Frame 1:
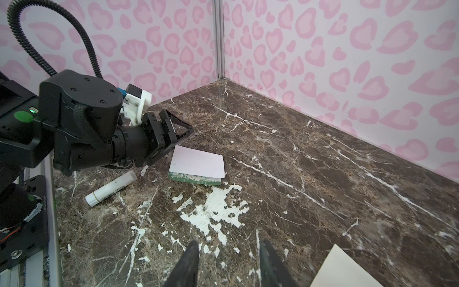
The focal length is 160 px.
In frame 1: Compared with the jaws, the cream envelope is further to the right in the image.
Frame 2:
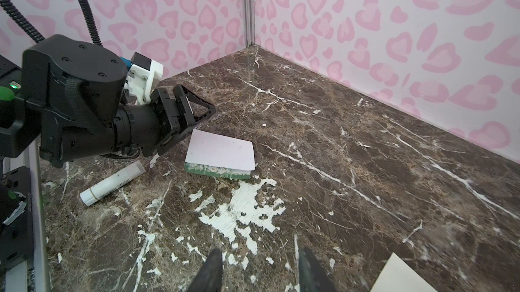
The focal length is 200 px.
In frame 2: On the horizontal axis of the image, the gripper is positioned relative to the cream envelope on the left.
